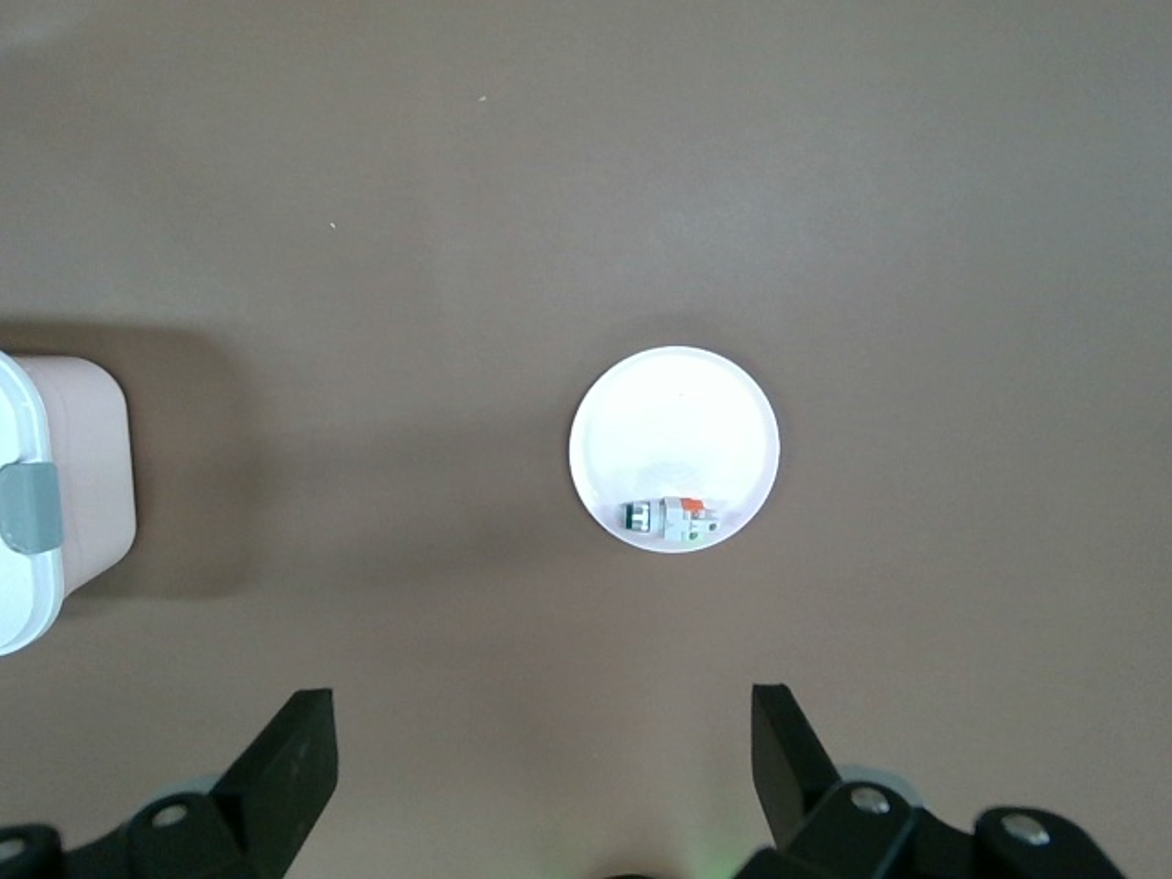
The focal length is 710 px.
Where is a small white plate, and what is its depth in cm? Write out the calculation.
Position in the image: (678, 422)
Edge pixels: (600, 523), (748, 376)
Apparent size = sqrt((748 - 600)^2 + (523 - 376)^2) = 209 px
Physical size: about 18.5 cm
Distance = focal length * physical size / apparent size = 710 * 18.5 / 209 = 62.8 cm
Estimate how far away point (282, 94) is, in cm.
59.4
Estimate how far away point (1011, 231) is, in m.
0.603
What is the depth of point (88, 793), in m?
0.715
